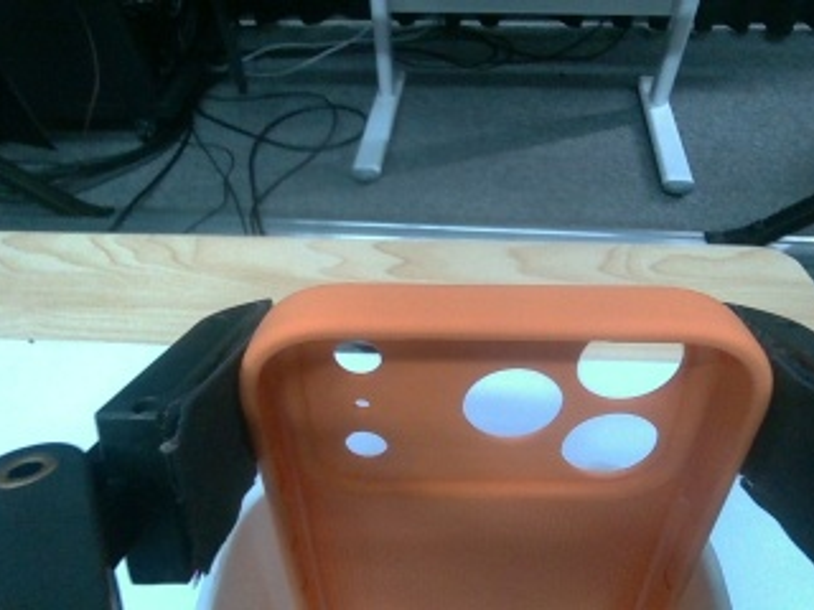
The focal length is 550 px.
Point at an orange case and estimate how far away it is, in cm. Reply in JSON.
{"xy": [459, 522], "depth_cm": 9.7}
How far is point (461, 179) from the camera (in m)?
1.38
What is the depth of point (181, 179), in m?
1.39
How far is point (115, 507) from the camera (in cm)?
6.7
